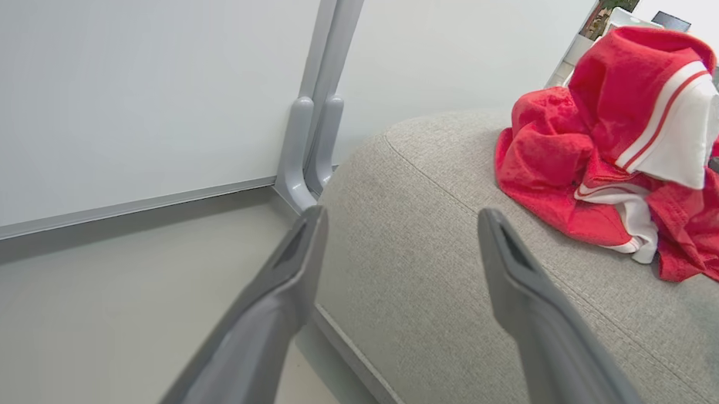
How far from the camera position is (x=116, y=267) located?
0.544 metres

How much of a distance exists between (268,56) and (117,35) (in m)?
0.184

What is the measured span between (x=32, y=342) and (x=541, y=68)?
135.7 cm

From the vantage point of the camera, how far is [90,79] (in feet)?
1.375

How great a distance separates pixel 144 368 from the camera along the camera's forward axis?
453 millimetres

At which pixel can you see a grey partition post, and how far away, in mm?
(318, 126), 685 mm

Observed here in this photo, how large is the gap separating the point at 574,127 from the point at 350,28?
415 millimetres

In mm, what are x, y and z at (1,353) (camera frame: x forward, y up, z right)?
(419, -165, -388)

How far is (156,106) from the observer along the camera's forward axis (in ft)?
1.588

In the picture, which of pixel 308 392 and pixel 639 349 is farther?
pixel 308 392

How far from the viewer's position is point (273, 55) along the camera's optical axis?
54.5 centimetres

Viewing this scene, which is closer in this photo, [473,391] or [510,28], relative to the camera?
[473,391]

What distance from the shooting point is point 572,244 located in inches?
11.79

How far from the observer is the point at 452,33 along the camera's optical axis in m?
0.772

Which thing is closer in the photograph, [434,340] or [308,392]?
[434,340]

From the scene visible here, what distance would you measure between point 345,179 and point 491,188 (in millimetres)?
153

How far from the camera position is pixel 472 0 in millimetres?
743

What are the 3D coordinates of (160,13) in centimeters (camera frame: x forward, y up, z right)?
(42.1, 20.7, -21.6)

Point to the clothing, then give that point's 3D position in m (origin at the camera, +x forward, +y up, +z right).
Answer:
[591,149], at (0.278, 0.042, 0.181)

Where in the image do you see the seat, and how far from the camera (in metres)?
[438,257], 0.328 metres
